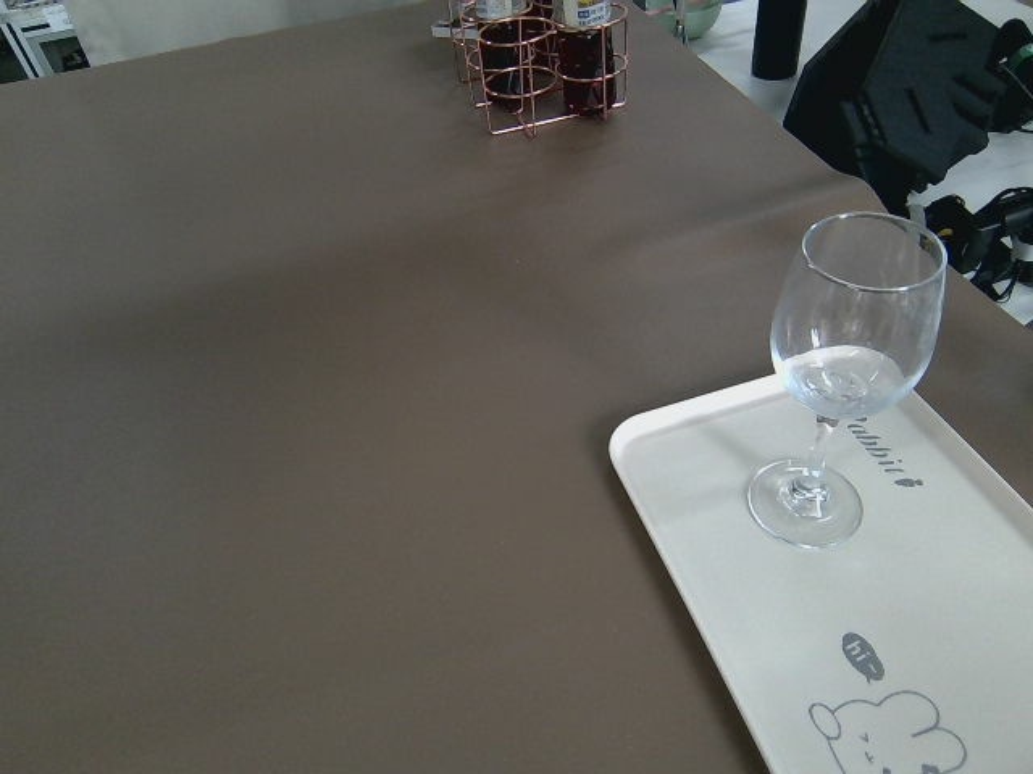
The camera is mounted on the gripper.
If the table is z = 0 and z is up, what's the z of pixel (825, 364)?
Its height is 14.6 centimetres.
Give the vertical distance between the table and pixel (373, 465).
Its height is 0.0 centimetres.
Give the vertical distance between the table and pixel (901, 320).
Its height is 18.0 centimetres.
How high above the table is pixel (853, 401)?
Its height is 12.5 centimetres.
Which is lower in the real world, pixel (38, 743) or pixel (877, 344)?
Pixel (38, 743) is lower.
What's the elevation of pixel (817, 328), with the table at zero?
It's 16.7 centimetres up.
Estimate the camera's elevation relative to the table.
The camera is at 41.1 centimetres.
